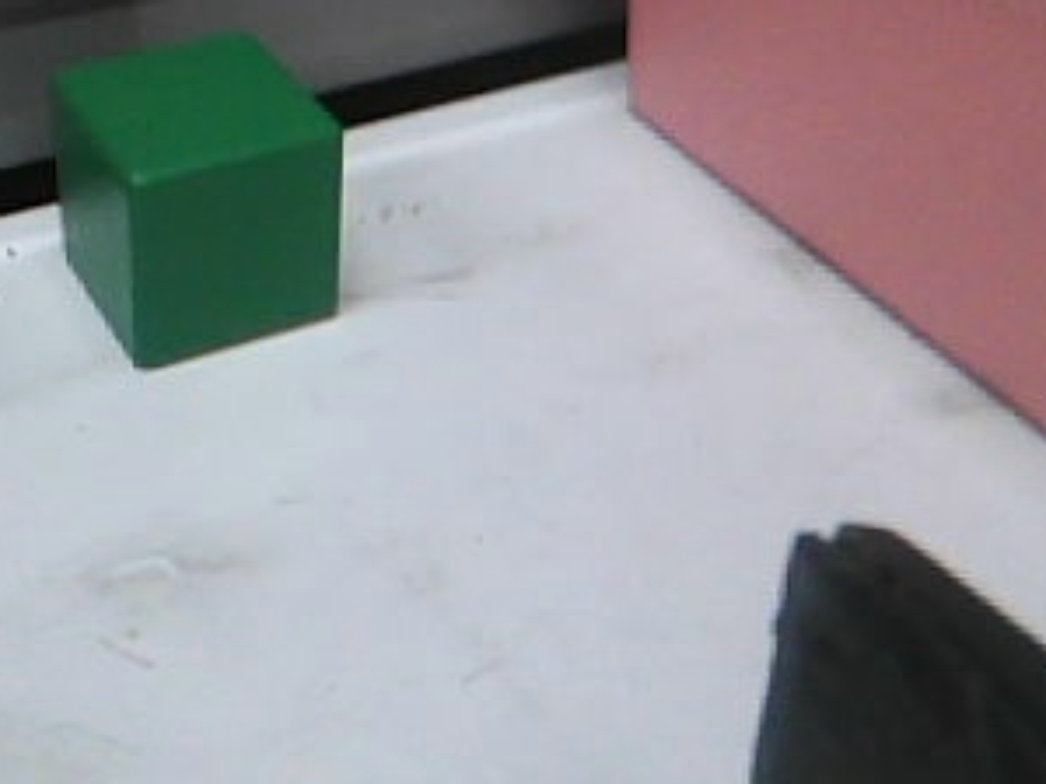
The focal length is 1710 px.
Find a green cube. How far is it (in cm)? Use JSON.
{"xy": [197, 148], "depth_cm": 35.2}
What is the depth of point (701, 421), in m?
0.362
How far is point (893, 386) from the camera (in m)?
0.373
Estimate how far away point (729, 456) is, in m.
0.353
